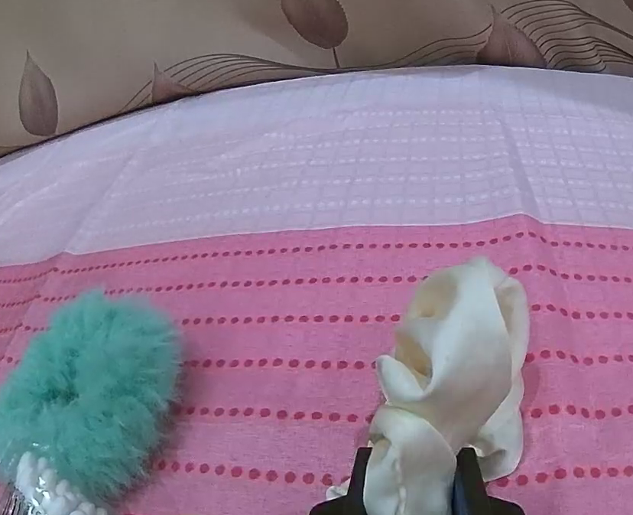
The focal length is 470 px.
Input: What's the depth of the point at column 225, row 83 in this frame?
(a) 38.7 cm (b) 27.5 cm
Output: (a) 38.7 cm
Input: Which is more close to camera, the point at column 316, row 64 or the point at column 277, row 402?
(a) the point at column 277, row 402 (b) the point at column 316, row 64
Output: (a) the point at column 277, row 402
Input: Which would the camera see as farther away: the point at column 493, row 302 or the point at column 432, row 24?
(a) the point at column 432, row 24 (b) the point at column 493, row 302
Output: (a) the point at column 432, row 24
